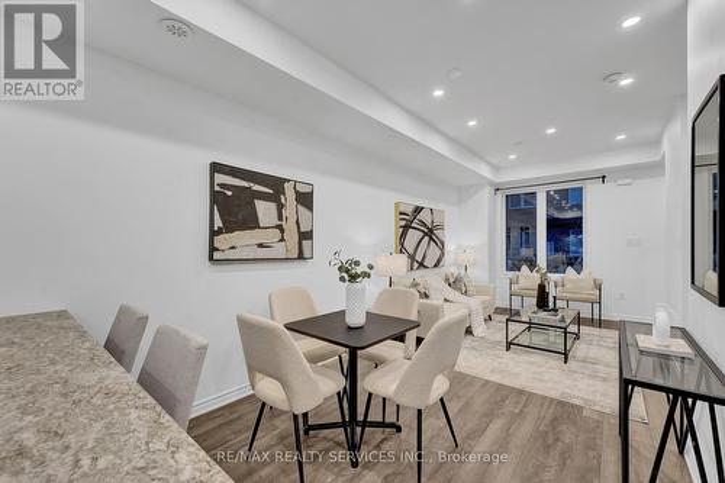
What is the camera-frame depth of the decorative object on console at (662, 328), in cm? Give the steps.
Opposite edges: (661, 306), (661, 344)
True size parallel to the image plane: about 20.8 cm
Apparent size = 344 - 306 = 38 px
Focal length: about 320 px
Depth = focal length * true size / apparent size = 320 * 20.8 / 38 = 175.2 cm
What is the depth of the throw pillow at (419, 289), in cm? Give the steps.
Opposite edges: (412, 279), (430, 297)
True size parallel to the image plane: about 35.8 cm
Apparent size = sqrt((430 - 412)^2 + (297 - 279)^2) = 25 px
Depth = focal length * true size / apparent size = 320 * 35.8 / 25 = 458.2 cm
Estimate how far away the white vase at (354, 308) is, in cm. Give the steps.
Opposite edges: (356, 282), (355, 328)
True size parallel to the image plane: about 33.2 cm
Apparent size = sqrt((356 - 355)^2 + (328 - 282)^2) = 46 px
Depth = focal length * true size / apparent size = 320 * 33.2 / 46 = 231.0 cm
